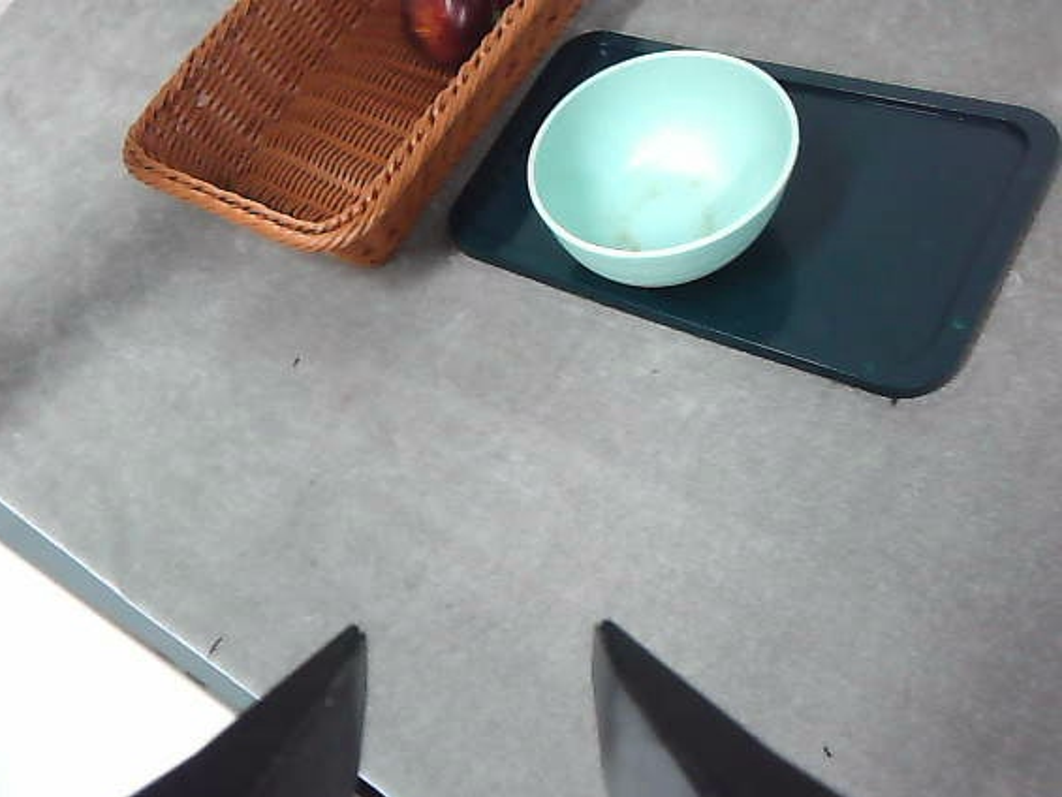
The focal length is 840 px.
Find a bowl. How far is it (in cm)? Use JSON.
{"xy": [662, 160], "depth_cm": 43.9}
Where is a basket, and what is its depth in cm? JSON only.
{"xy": [303, 123], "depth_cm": 54.5}
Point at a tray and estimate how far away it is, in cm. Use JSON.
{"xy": [867, 286], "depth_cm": 38.9}
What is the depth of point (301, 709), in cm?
9.5
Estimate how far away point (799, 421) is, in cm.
37.5
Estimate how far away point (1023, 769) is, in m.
0.297
